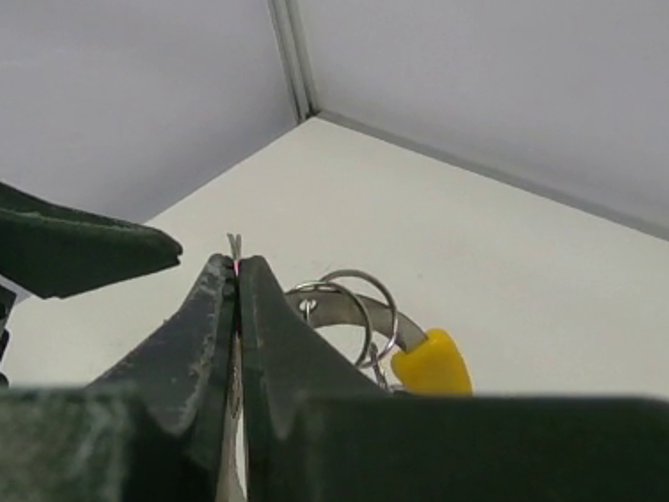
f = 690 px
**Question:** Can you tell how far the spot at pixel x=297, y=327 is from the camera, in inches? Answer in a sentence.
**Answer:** Looking through the camera, the spot at pixel x=297, y=327 is about 4.1 in away.

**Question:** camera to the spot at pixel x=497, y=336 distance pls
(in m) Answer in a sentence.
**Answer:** The spot at pixel x=497, y=336 has a depth from the camera of 0.654 m.

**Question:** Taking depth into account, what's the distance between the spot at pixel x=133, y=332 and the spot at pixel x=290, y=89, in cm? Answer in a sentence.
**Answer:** From the spot at pixel x=133, y=332 to the spot at pixel x=290, y=89 it is 48.7 cm.

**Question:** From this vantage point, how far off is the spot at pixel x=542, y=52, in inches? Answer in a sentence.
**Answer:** The depth of the spot at pixel x=542, y=52 is 28.5 in.

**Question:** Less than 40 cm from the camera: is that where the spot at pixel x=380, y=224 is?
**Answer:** No

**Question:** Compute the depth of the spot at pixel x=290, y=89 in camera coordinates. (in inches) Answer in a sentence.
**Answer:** From the lens, the spot at pixel x=290, y=89 is about 41.3 in away.

